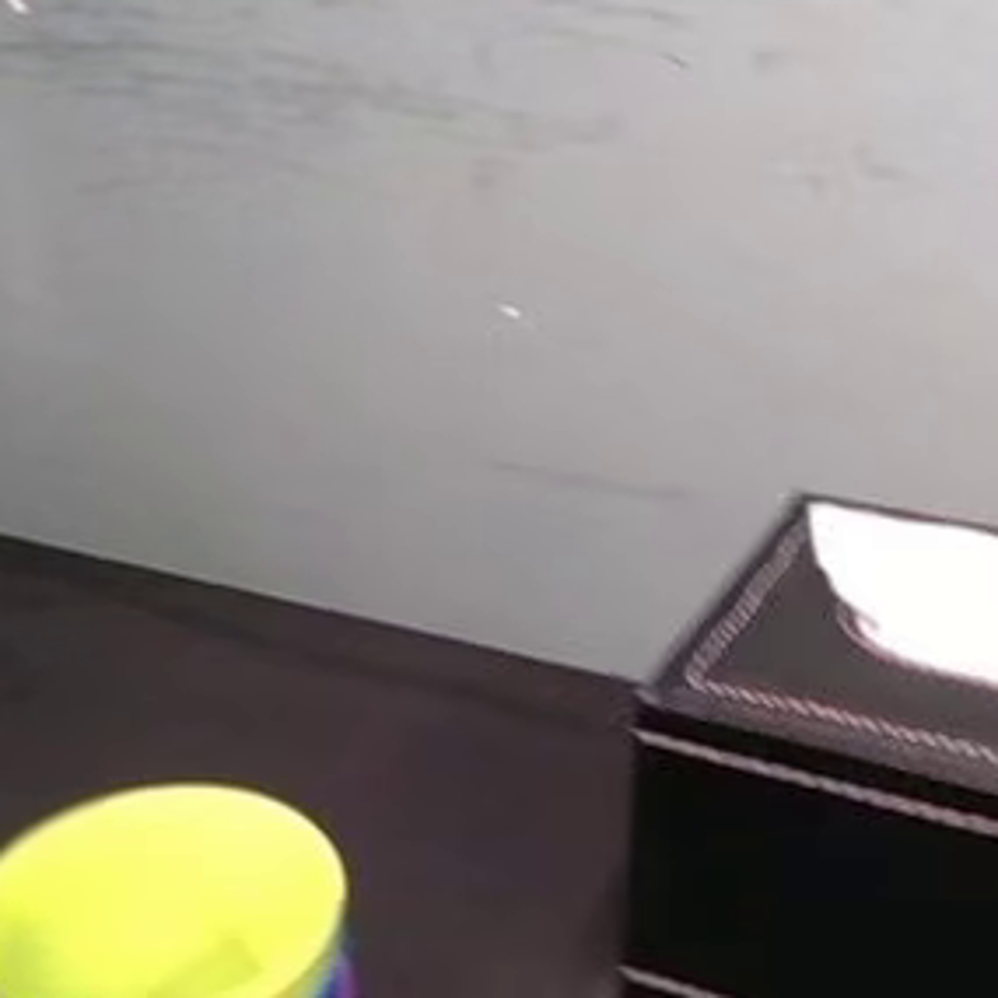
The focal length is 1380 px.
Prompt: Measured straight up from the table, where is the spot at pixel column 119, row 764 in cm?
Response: 0 cm.

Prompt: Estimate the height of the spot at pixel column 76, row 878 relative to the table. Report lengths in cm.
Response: 10 cm.

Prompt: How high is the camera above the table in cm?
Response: 26 cm.

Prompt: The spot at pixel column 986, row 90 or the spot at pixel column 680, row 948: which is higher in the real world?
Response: The spot at pixel column 986, row 90.

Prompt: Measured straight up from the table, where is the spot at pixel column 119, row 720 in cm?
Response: 0 cm.

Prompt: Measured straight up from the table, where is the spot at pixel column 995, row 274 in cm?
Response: 10 cm.

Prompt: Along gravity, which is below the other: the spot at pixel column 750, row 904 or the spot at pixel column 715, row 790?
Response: The spot at pixel column 750, row 904.

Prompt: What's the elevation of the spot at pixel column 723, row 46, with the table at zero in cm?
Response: 18 cm.

